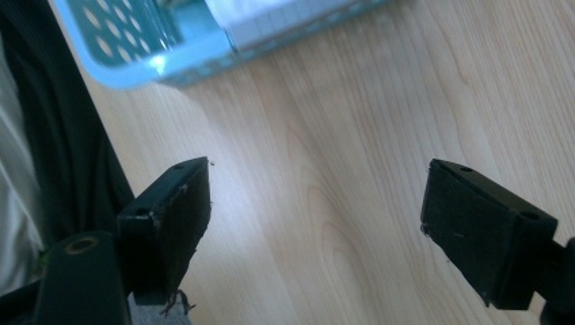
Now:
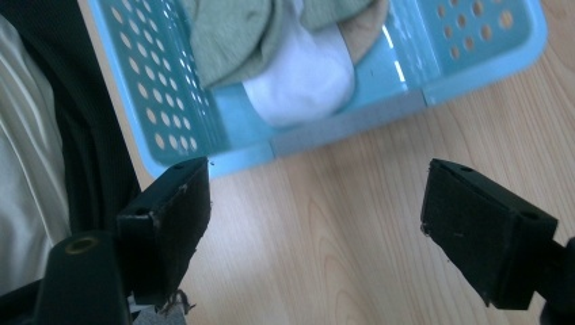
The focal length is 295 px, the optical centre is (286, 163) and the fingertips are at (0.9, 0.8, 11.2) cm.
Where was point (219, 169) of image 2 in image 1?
[172, 68]
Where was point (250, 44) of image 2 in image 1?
out of view
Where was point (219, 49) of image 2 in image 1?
out of view
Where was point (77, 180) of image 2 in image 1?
[37, 122]
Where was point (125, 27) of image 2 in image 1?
out of view
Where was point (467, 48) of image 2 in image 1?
out of view
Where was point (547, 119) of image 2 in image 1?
[540, 21]
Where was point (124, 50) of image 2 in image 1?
out of view
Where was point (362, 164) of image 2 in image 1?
[342, 84]
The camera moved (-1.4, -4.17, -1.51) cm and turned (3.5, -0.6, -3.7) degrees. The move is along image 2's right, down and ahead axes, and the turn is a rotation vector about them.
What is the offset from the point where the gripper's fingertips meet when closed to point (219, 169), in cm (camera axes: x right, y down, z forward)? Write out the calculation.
Match in image 1: (172, 68)
Lens distortion: small
With the camera's turn undone = (172, 68) rotated by (-3.5, 0.6, 3.7) degrees = (183, 81)
Parallax in y = 81 - 169 = -88 px
Pixels from centre = 81 - 163 = -82 px
Depth = (focal length * move down - pixels from centre * move ahead) / parallax = (295 * (-4.17) - (-82) * (-1.51)) / (-88) = (-1230.15 - 123.82) / (-88) = -1353.97 / (-88) = 15.4 cm
Right of the camera = (x - centre x) * depth / focal length = (219 - 286) * 15.4 / 295 = -3.5 cm
Down from the camera = (y - centre y) * depth / focal length = (169 - 163) * 15.4 / 295 = 0.3 cm
From the fingertips = (right, down, depth) - fingertips = (-3.5, 0.3, 15.4) - (0.9, 0.8, 11.2) = (-4.4, -0.5, 4.2) cm
Between the fingers? no
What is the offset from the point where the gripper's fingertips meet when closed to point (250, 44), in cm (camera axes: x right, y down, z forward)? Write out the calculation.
Match in image 1: out of view, so can't triangulate
Estimated depth: about 18.3 cm
Right of the camera = (x - centre x) * depth / focal length = (250 - 286) * 18.3 / 295 = -2.2 cm
Down from the camera = (y - centre y) * depth / focal length = (44 - 163) * 18.3 / 295 = -7.4 cm
From the fingertips = (right, down, depth) - fingertips = (-2.2, -7.4, 18.3) - (0.9, 0.8, 11.2) = (-3.1, -8.2, 7.1) cm
Between the fingers? no
